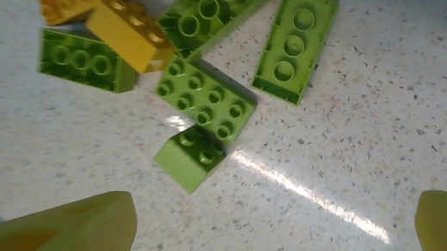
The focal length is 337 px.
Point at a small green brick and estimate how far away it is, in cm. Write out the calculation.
Position in the image: (190, 157)
Edge pixels: (170, 176), (211, 132)
Size in pixels = sqrt((211 - 170)^2 + (176 - 132)^2) = 60 px
Physical size ≈ 3.8 cm
Distance from the camera = focal length * physical size / size in pixels = 337 * 3.8 / 60 = 21.3 cm
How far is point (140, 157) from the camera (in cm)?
24.3
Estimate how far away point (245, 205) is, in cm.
22.8
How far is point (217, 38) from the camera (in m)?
0.201
